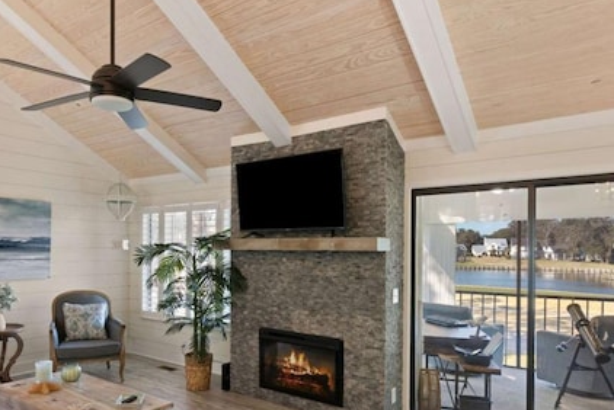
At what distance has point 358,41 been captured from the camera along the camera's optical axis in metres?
3.41

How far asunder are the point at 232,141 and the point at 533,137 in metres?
2.75

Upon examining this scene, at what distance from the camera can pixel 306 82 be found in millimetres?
3885

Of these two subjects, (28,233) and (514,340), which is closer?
(514,340)

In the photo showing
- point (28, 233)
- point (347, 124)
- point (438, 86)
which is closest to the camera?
point (438, 86)

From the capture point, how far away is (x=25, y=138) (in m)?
5.20

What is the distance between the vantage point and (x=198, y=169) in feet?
18.4

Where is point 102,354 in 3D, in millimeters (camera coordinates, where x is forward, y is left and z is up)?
(4761, 2309, -1680)

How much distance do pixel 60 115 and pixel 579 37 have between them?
16.7 ft

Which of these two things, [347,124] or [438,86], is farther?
[347,124]

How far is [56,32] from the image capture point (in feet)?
12.8

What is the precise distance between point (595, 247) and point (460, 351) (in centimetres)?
136

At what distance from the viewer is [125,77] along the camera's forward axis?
2.57m

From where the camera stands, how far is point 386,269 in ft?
13.1

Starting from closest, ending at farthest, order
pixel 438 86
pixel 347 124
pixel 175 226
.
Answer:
pixel 438 86 < pixel 347 124 < pixel 175 226

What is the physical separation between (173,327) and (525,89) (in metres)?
4.01

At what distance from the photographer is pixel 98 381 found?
3399 millimetres

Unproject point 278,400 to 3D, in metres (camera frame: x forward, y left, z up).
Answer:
(4.37, 0.29, -1.95)

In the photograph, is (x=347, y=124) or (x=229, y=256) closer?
(x=347, y=124)

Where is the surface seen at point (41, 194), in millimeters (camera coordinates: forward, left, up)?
(5319, 3300, 140)

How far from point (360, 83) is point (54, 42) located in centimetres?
266

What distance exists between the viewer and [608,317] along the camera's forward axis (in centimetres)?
368

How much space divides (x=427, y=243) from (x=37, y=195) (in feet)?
14.9
